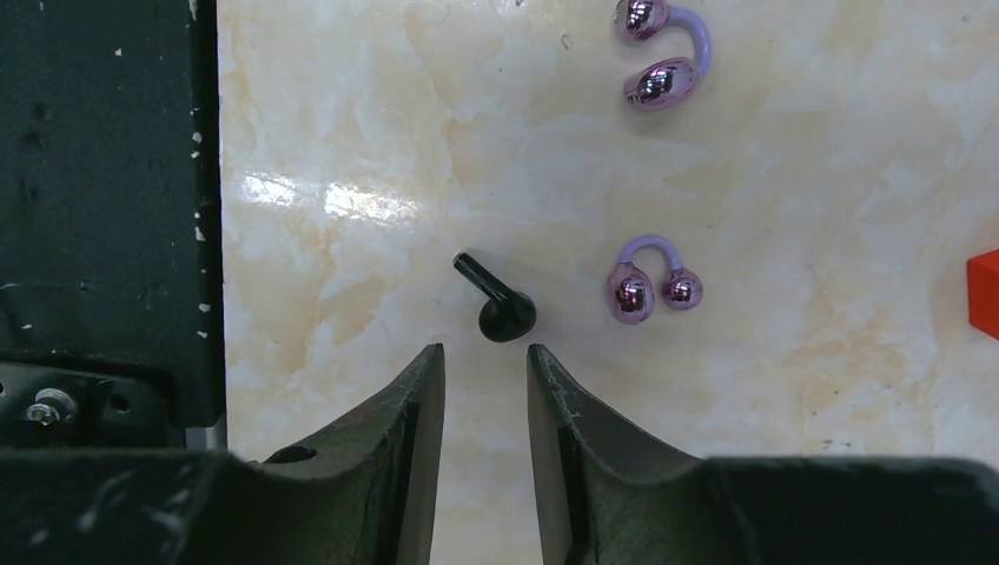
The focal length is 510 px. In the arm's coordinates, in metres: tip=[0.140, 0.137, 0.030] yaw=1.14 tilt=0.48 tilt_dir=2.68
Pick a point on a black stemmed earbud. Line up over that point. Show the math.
Black stemmed earbud: at (508, 317)
Spot straight below the gripper: (486, 334)
Gap right in the picture ≈ 0.007 m
Gap up in the picture ≈ 0.006 m
Picture right, in the arm's axes = (cos(yaw), sin(yaw)) = (cos(1.14), sin(1.14)) = (0.418, 0.909)
Picture up, in the arm's axes = (-sin(yaw), cos(yaw)) = (-0.909, 0.418)
Move = gap right · picture right + gap up · picture up = 0.007 · (0.418, 0.909) + 0.006 · (-0.909, 0.418) = (-0.003, 0.009) m
New position = tip + move = (0.140, 0.137) + (-0.003, 0.009) = (0.137, 0.146) m
Distance to move = √((-0.003)² + 0.009²) = 0.009 m
Lined up to begin with (within 0.02 m)? 0.009 < 0.02, so yes
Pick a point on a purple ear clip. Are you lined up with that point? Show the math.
Purple ear clip: at (629, 285)
Spot straight below the gripper: (486, 334)
Gap right in the picture ≈ 0.042 m
Gap up in the picture ≈ 0.019 m
Picture right, in the arm's axes = (cos(yaw), sin(yaw)) = (cos(1.14), sin(1.14)) = (0.418, 0.909)
Picture up, in the arm's axes = (-sin(yaw), cos(yaw)) = (-0.909, 0.418)
Move = gap right · picture right + gap up · picture up = 0.042 · (0.418, 0.909) + 0.019 · (-0.909, 0.418) = (0.000, 0.046) m
New position = tip + move = (0.140, 0.137) + (0.000, 0.046) = (0.140, 0.183) m
Distance to move = √(0.000² + 0.046²) = 0.046 m
Lined up (within 0.02 m)? 0.046 ≥ 0.02, so no
